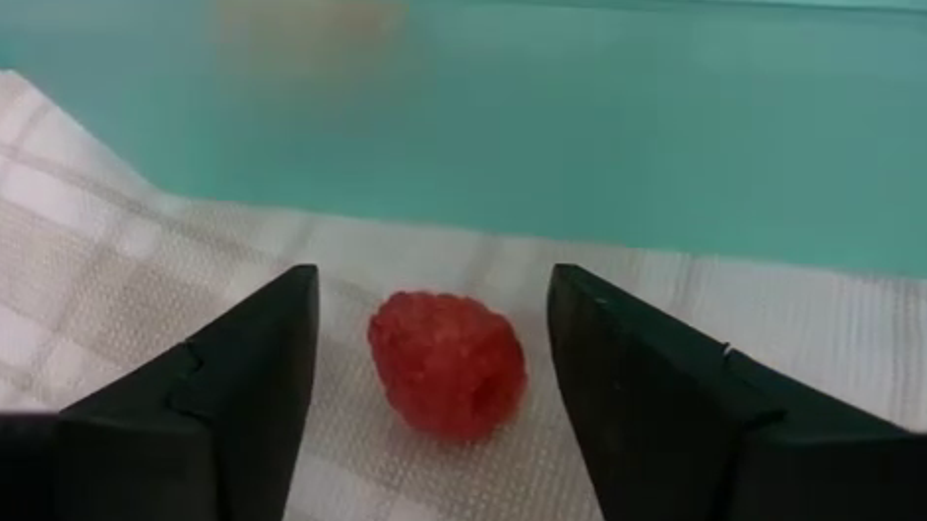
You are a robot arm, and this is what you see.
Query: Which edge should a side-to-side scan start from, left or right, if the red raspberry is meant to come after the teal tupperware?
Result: right
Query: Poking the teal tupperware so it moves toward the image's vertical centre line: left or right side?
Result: right
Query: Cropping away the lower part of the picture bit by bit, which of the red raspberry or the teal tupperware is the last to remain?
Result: the teal tupperware
